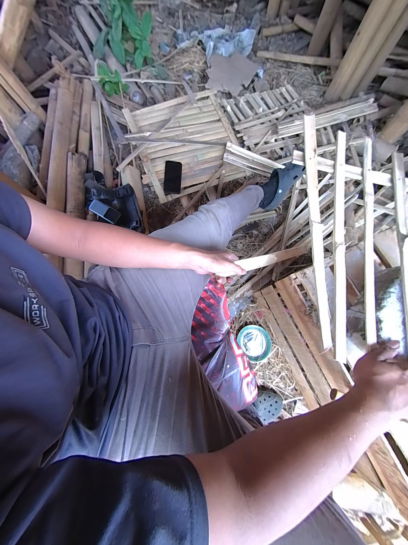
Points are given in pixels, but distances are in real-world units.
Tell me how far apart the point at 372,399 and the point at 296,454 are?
5.96 inches

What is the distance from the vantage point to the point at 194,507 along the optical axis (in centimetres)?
15.2

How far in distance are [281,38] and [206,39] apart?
24.94 inches

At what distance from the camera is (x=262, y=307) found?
702 mm

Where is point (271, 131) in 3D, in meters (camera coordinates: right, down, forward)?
(0.378, -0.792, 0.976)

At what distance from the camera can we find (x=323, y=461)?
0.208 m

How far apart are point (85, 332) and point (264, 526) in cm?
29.5

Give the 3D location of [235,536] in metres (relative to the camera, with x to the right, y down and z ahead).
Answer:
(0.029, 0.243, 0.160)

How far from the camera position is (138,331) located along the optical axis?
1.056 ft

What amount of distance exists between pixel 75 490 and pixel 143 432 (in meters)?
0.176

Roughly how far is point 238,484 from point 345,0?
2532 mm

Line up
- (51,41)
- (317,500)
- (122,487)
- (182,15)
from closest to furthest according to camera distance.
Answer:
1. (122,487)
2. (317,500)
3. (51,41)
4. (182,15)

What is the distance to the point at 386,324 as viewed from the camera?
1.099 ft

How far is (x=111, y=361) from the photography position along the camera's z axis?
26.5 centimetres

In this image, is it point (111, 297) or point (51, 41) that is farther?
point (51, 41)

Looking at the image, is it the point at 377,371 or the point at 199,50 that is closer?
the point at 377,371

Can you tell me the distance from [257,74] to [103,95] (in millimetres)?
1033

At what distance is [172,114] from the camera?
0.866 metres

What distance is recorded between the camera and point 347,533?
0.217 metres

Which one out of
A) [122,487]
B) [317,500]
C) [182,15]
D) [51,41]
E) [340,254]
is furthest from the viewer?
[182,15]

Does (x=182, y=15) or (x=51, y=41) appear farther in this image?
(x=182, y=15)

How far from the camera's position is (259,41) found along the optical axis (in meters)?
1.321

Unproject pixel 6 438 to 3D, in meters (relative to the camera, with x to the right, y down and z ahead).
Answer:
(-0.140, 0.118, 0.123)
